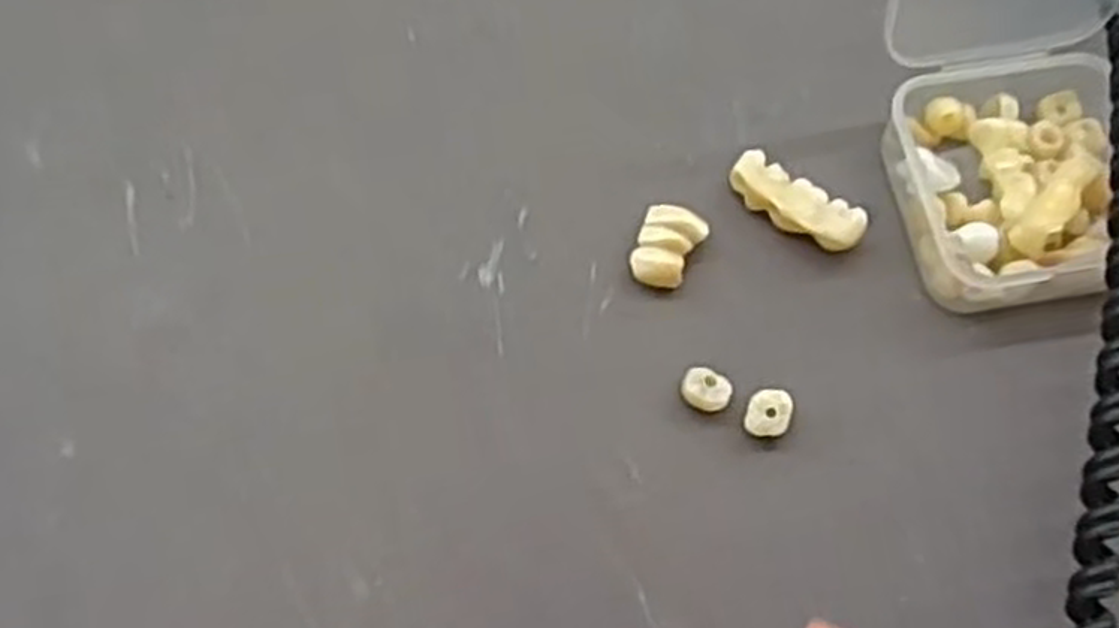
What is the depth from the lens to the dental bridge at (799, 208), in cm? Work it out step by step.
Opposite edges: (730, 169), (860, 242)
True size across the line of sight: about 3.4 cm
Apparent size = sqrt((860 - 730)^2 + (242 - 169)^2) = 149 px
Focal length: about 1110 px
Distance from the camera = focal length * true size / apparent size = 1110 * 3.4 / 149 = 25.3 cm
